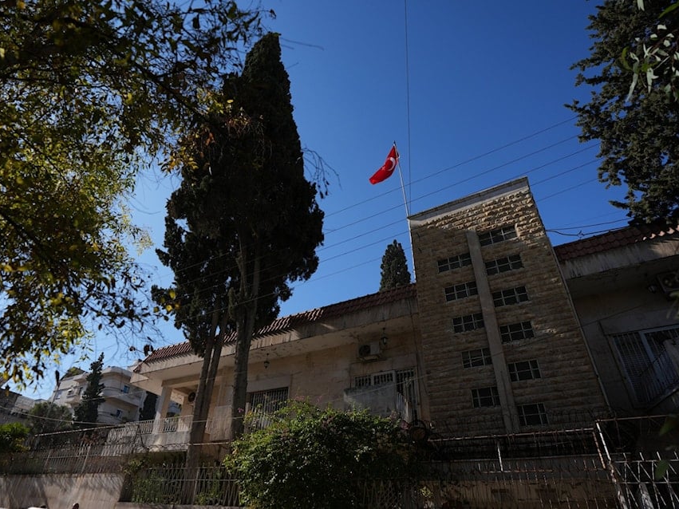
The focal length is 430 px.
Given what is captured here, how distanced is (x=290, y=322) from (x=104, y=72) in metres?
12.4

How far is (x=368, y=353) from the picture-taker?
49.4 ft

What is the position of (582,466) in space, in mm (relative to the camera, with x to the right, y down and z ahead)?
(5167, 4517, 9175)

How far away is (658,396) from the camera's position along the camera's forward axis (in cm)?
1062

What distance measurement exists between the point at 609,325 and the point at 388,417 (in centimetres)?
733

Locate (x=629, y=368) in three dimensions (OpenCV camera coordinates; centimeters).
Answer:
(808, 320, 1205)

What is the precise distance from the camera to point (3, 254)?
5626 mm

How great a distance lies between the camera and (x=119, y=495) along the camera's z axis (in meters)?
12.8

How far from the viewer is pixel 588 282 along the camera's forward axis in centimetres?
1264

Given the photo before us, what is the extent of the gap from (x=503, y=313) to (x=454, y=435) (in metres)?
3.70

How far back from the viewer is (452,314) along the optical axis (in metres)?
13.2

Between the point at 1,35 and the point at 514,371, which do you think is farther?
the point at 514,371

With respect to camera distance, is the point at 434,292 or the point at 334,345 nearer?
the point at 434,292

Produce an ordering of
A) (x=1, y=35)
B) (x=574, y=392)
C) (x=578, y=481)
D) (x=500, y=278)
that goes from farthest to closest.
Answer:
(x=500, y=278)
(x=574, y=392)
(x=578, y=481)
(x=1, y=35)

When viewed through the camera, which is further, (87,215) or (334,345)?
(334,345)

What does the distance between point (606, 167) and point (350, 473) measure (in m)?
11.6

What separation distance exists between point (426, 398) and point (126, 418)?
3966cm

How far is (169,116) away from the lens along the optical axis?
481 centimetres

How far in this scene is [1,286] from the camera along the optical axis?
546 cm

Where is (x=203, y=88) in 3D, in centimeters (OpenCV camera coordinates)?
(-169, -205, 523)

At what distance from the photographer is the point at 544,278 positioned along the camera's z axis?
39.8 feet

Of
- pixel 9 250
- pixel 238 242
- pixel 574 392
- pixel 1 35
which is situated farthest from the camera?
pixel 238 242

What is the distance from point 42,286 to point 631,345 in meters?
14.1
